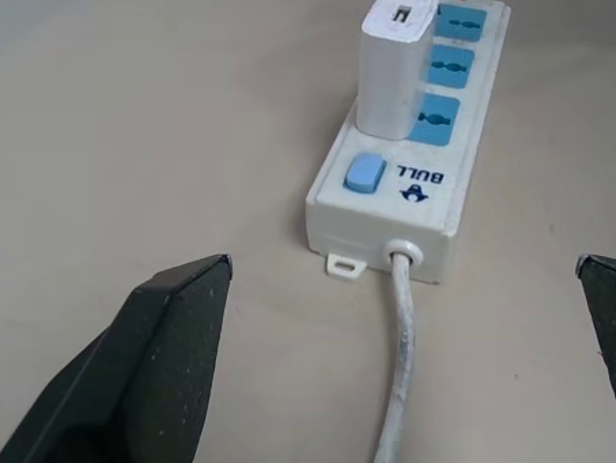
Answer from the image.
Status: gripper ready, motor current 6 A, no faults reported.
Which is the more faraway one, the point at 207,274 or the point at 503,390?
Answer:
point at 503,390
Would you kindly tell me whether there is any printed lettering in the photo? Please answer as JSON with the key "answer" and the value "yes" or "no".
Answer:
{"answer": "yes"}
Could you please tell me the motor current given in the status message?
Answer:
6 A
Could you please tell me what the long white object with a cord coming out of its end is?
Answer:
It is a power strip.
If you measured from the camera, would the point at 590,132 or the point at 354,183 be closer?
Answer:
point at 354,183
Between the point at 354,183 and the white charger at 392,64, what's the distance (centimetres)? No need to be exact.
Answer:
4
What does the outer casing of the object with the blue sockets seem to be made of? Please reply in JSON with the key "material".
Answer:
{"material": "plastic"}
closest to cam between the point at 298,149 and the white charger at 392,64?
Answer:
white charger at 392,64
